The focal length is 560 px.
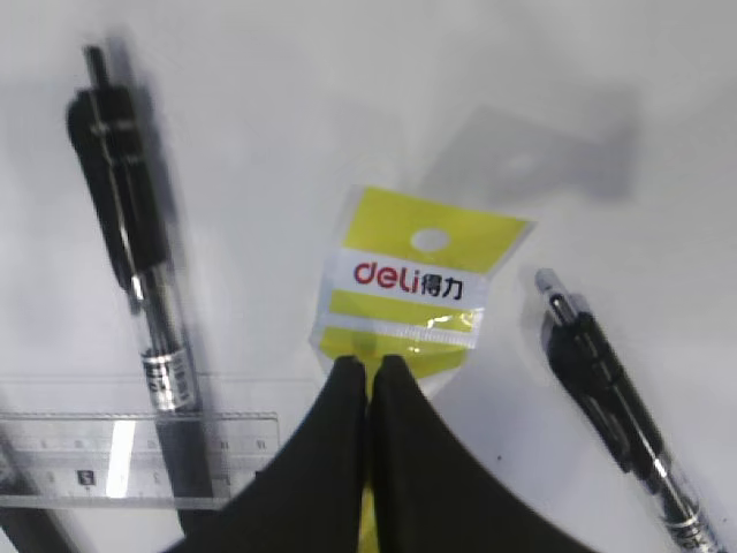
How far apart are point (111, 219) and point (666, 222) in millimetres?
137

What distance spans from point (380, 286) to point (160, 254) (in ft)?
0.19

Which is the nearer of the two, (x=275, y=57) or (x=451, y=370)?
(x=275, y=57)

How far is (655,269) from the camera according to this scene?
14.7 cm

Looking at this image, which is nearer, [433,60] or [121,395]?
[433,60]

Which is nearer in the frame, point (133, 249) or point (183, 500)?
point (133, 249)

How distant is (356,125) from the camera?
5.43 inches

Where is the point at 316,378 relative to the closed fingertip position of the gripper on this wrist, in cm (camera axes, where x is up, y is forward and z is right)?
(-1.0, 3.9, -1.4)

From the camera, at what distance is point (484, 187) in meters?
0.14

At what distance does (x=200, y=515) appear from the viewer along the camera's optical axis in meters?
0.17

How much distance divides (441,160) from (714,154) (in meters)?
0.07

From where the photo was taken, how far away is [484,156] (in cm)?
13.9

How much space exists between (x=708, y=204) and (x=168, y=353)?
14.3 cm

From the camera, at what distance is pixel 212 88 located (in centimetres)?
13.6

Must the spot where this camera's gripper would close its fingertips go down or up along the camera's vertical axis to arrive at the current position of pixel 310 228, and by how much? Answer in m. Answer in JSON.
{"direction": "up", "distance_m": 0.032}

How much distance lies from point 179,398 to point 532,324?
0.10 metres

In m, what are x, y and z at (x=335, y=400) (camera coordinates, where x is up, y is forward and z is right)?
(-0.025, 0.096, -0.006)

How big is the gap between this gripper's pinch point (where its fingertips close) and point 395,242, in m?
0.04

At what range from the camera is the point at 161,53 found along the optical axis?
0.441 feet

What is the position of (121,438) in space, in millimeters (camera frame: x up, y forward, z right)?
(-51, 158, -69)

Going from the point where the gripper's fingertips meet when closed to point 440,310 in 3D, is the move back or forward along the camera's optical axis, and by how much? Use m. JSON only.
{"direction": "forward", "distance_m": 0.026}

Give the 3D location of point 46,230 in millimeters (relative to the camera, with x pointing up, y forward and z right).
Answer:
(6, 150, -85)

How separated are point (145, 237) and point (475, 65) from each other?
90 millimetres

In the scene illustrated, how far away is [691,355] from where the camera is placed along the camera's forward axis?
0.15 meters

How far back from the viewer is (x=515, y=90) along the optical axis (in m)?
0.13
